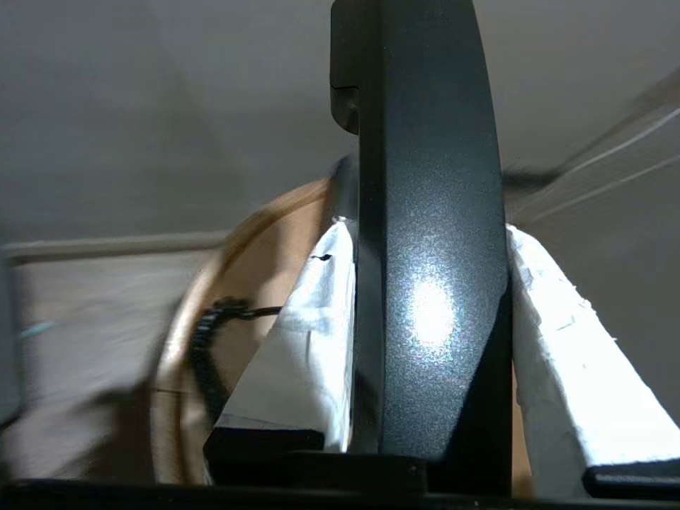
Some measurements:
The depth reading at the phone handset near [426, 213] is ninety-nine millimetres.
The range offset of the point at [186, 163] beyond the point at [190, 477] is one hundred ninety-six millimetres.
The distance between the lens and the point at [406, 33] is one hundred twelve millimetres.
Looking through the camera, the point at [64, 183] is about five hundred thirty-one millimetres away.
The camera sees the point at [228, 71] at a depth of three hundred ninety-two millimetres.
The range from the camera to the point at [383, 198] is one hundred millimetres.
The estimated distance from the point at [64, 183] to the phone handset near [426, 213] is five hundred forty millimetres.
